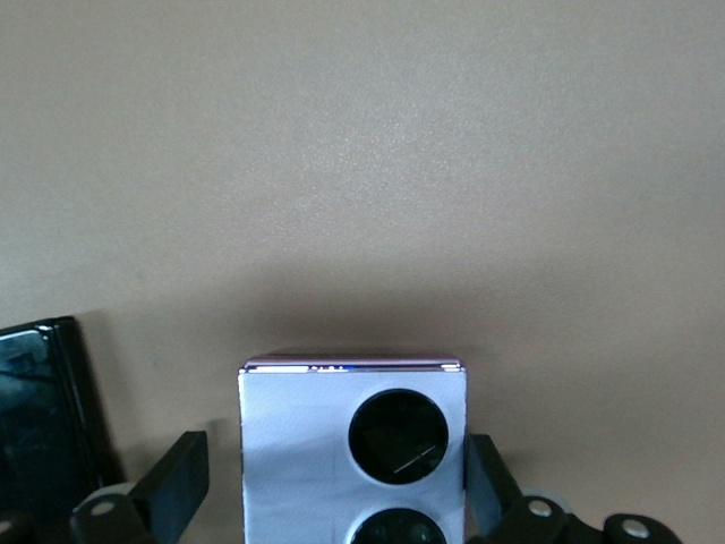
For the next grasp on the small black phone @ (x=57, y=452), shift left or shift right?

Should be left.

